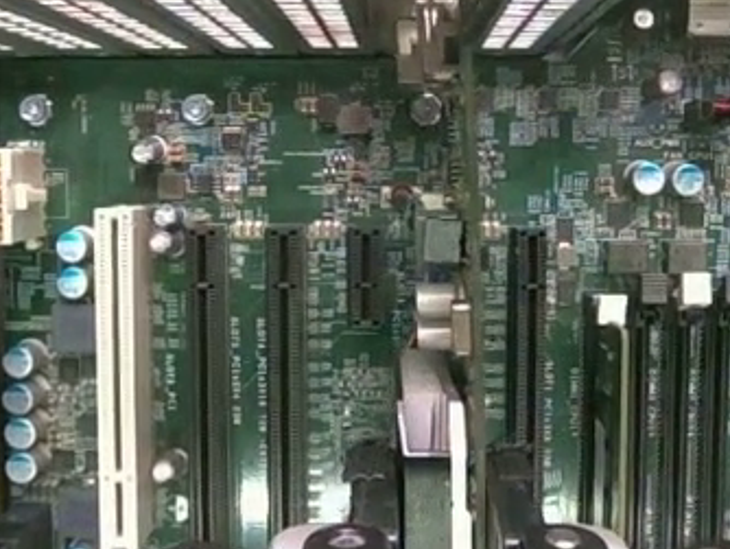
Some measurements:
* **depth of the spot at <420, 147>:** 21.8 cm.
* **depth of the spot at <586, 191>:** 21.6 cm.
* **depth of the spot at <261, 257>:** 22.3 cm.
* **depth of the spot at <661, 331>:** 21.4 cm.
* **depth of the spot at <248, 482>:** 22.9 cm.
